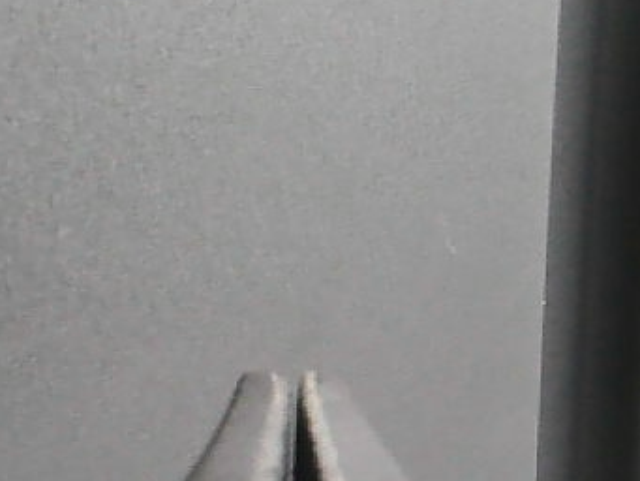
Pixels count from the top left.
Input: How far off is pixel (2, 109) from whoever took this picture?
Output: In this image, the depth of pixel (2, 109) is roughly 156 mm.
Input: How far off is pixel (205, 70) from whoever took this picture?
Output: In this image, the depth of pixel (205, 70) is roughly 185 mm.
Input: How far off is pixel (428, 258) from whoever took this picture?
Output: In this image, the depth of pixel (428, 258) is roughly 238 mm.
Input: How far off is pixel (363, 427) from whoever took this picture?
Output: In this image, the depth of pixel (363, 427) is roughly 101 mm.
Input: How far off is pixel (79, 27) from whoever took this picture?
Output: In this image, the depth of pixel (79, 27) is roughly 165 mm.
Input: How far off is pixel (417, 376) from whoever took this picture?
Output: In this image, the depth of pixel (417, 376) is roughly 244 mm.
